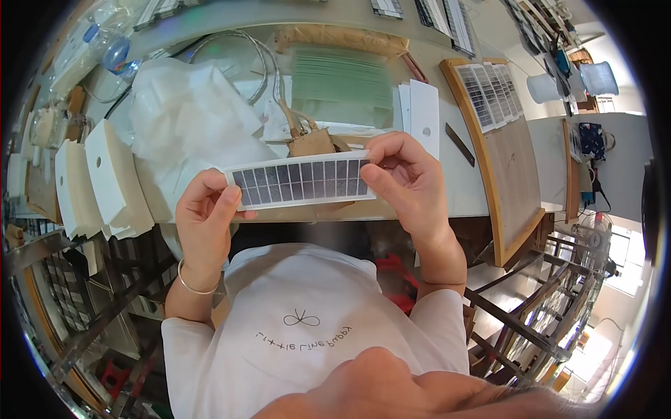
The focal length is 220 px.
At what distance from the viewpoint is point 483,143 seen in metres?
0.34

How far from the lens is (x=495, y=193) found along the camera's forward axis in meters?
0.36

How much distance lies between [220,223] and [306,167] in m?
0.10

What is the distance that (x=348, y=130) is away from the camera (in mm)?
289

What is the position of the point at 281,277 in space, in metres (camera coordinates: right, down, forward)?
(-0.083, 0.108, 0.335)

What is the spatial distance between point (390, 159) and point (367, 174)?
0.190ft

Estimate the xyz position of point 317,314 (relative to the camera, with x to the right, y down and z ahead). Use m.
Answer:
(-0.021, 0.143, 0.274)

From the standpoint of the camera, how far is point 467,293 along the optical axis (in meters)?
0.99

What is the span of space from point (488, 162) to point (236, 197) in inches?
17.62

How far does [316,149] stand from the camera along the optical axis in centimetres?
24.8

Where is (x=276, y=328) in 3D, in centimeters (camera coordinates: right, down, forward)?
(-7.2, 15.2, 24.4)

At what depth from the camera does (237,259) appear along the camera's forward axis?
458mm

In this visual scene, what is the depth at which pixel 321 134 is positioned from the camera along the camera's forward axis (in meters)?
0.25

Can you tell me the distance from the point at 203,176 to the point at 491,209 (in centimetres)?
50.8

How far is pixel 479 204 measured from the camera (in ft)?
1.24

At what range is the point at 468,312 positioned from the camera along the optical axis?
0.91m

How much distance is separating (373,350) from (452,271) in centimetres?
28.9
